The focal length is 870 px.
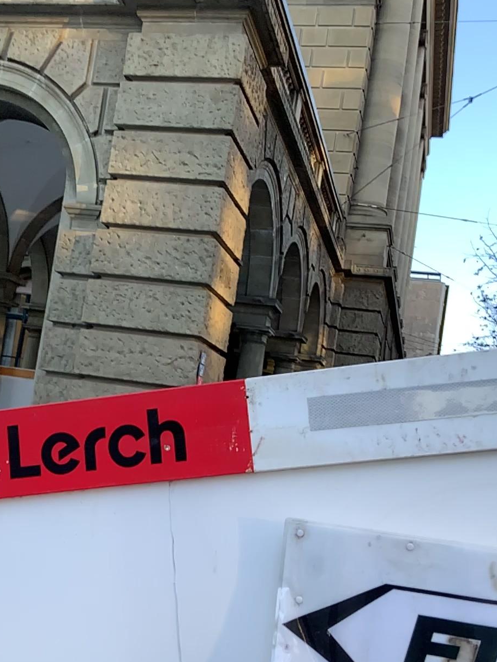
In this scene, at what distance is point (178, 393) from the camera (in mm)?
1395

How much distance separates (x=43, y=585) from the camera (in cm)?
138

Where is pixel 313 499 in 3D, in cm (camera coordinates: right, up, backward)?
(10, -26, -133)

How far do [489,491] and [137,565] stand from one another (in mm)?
549

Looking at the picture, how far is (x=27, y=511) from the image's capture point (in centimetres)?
140

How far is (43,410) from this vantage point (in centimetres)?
141

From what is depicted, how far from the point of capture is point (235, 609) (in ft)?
4.32

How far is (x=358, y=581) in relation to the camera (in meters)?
1.26

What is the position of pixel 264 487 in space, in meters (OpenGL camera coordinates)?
(0.02, -0.24, -1.34)

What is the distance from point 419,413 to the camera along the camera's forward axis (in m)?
1.31

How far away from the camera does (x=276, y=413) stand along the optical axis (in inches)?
53.0

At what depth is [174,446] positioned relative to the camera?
136 centimetres

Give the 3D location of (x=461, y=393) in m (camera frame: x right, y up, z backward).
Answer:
(0.31, -0.09, -1.30)
